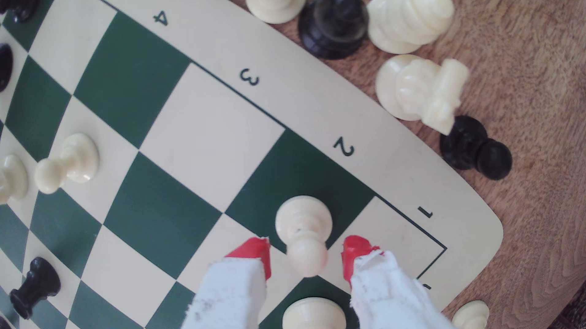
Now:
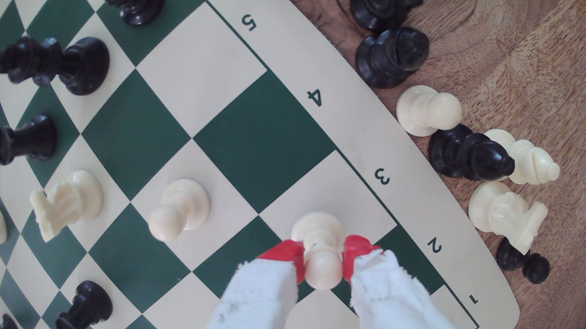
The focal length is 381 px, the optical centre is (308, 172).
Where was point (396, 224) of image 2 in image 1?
[283, 129]
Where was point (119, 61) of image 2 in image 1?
[21, 52]
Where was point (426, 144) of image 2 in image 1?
[295, 28]
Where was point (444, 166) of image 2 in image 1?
[322, 43]
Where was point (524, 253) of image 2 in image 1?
[444, 131]
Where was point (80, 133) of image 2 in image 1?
[4, 124]
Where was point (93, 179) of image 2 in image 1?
[17, 160]
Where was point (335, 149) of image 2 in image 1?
[194, 62]
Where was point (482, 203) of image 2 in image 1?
[387, 82]
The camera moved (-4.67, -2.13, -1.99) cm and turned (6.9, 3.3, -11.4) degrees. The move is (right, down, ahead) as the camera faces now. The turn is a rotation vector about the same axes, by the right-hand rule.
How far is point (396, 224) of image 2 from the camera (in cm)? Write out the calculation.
In image 1: (283, 129)
Lens distortion: small
With the camera's turn undone = (283, 129) rotated by (-6.9, -3.3, 11.4) degrees = (266, 168)
Disparity in x = 266 − 396 = -130 px
Pixels from centre = 266 − 308 = -42 px
Depth = (focal length × move right − pixels from centre × move ahead) ÷ disparity = (381 × (-4.67) − (-42) × (-1.99)) ÷ (-130) = (-1779.27 − 83.58) ÷ (-130) = -1862.85 ÷ (-130) = 14.3 cm
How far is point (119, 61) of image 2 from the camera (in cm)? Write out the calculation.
In image 1: (21, 52)
Lens distortion: too large to triangulate
Depth ≈ 12.7 cm
